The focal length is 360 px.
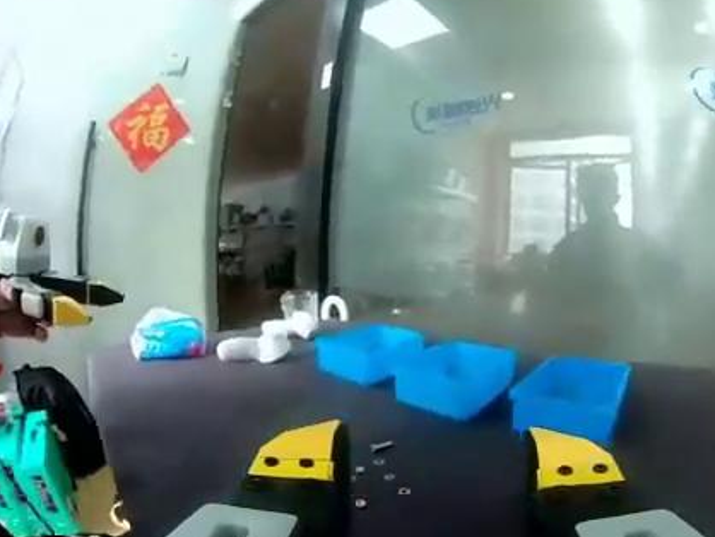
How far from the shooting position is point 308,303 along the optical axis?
2.813ft

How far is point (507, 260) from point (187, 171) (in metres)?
1.586

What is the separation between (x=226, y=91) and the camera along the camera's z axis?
169.8cm

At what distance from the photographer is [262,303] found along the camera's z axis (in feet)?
5.122

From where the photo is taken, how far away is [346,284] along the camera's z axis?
104.2 centimetres

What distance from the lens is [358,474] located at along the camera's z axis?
0.295 meters

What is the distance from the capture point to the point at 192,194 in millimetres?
1680

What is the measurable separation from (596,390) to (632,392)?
0.243 feet

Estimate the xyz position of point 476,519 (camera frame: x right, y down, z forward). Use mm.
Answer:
(78, 195, 220)

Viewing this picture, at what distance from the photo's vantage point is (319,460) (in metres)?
0.080

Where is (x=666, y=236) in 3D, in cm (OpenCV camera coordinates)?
(52.3, -5.4, 45.5)

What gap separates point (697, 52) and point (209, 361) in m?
1.068

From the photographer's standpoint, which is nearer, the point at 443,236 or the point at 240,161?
the point at 443,236

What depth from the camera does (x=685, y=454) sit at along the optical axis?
216mm

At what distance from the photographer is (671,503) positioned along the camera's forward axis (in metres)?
0.162

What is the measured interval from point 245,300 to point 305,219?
75.7 cm

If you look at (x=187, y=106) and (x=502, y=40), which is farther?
(x=187, y=106)

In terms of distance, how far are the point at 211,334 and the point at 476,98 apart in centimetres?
78.8

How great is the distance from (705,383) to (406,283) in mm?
689

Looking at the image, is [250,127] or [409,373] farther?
[250,127]

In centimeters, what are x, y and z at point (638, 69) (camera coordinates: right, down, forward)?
(50.5, -38.7, 45.2)

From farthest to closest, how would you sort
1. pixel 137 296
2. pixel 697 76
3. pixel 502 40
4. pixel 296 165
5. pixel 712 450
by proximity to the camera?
1. pixel 137 296
2. pixel 296 165
3. pixel 502 40
4. pixel 697 76
5. pixel 712 450

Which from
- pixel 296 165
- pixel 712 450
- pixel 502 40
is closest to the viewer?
pixel 712 450
